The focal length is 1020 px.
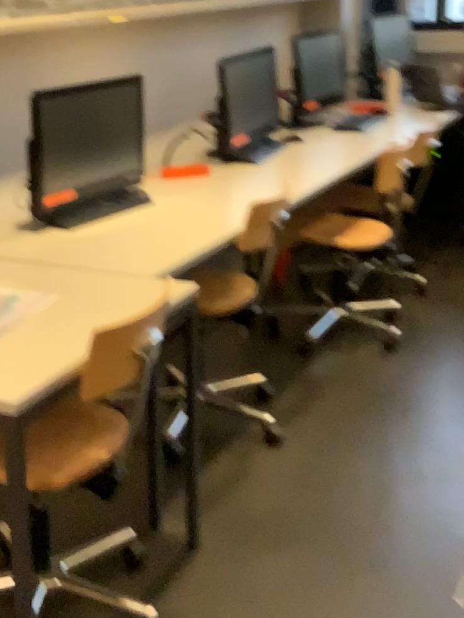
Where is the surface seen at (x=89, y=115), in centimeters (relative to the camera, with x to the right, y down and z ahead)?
(-47, -64, 330)

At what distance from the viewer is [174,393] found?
2731mm

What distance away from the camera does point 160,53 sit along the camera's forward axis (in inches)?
175

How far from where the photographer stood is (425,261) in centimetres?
504

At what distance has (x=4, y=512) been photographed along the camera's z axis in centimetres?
210

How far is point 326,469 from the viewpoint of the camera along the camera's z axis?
315 cm

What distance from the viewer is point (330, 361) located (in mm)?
3967

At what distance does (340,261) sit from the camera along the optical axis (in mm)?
4536

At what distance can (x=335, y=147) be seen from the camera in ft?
14.5

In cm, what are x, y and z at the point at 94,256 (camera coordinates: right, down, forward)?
(-37, -14, 275)

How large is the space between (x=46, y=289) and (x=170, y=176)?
52.6 inches

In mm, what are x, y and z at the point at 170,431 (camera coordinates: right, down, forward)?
(-167, 324, 2735)

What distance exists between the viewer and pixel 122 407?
250 centimetres
